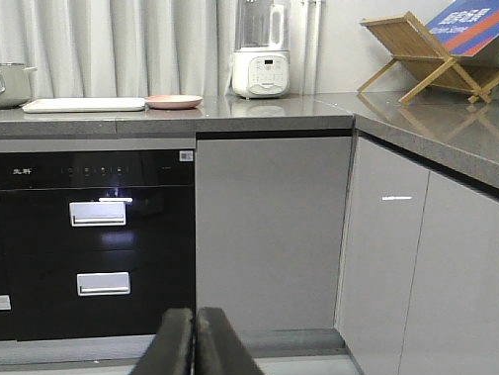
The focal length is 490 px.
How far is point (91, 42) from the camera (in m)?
1.90
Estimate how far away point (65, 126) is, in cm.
137.4
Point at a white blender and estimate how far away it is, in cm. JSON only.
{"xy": [260, 56], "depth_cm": 175.4}
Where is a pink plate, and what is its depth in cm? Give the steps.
Position in the image: (154, 101)
Edge pixels: (146, 102), (200, 102)
Size in pixels = 200 − 146 = 54 px
Physical size ≈ 17.1 cm
Distance from the camera = focal length × physical size ÷ size in pixels = 490 × 17.1 ÷ 54 = 155.2 cm
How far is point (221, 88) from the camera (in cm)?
200.0
